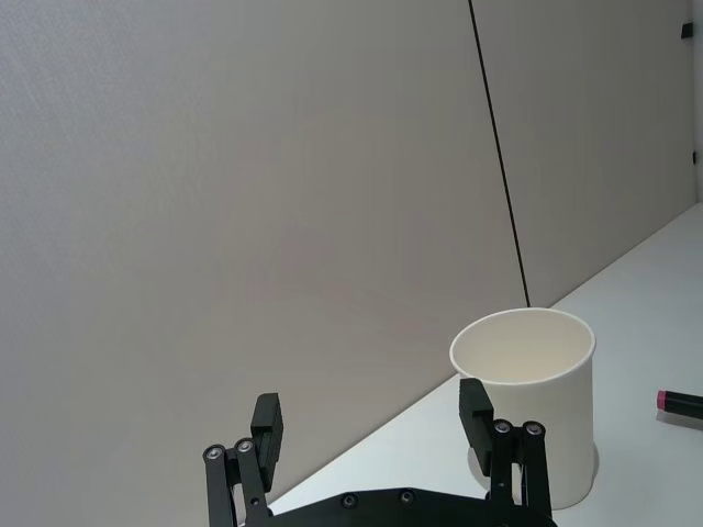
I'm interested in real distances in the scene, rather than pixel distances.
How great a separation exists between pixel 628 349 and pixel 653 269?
0.558ft

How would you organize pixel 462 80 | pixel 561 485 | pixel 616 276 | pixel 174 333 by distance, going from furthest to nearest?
pixel 616 276
pixel 462 80
pixel 174 333
pixel 561 485

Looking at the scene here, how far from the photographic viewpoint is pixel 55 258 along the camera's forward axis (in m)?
0.27

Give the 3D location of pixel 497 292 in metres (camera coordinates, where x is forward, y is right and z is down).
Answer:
(0.458, 0.153, 0.037)

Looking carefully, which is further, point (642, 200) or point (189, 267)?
point (642, 200)

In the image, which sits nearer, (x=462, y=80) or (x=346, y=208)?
(x=346, y=208)

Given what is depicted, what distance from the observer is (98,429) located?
28.1 centimetres

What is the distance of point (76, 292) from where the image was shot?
27.3 cm

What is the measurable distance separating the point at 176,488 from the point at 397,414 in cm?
19.5

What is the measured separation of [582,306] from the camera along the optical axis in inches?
19.23

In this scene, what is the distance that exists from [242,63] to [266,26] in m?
0.04

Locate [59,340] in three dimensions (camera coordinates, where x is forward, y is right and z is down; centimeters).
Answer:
(26.9, -18.4, 5.2)

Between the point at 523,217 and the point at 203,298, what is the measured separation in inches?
13.53

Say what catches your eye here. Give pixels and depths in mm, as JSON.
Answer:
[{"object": "cup", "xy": [533, 407], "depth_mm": 244}]

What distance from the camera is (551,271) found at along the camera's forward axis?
1.641ft

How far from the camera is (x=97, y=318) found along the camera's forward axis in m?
0.28

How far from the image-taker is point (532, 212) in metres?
0.48

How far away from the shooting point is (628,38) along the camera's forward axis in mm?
527
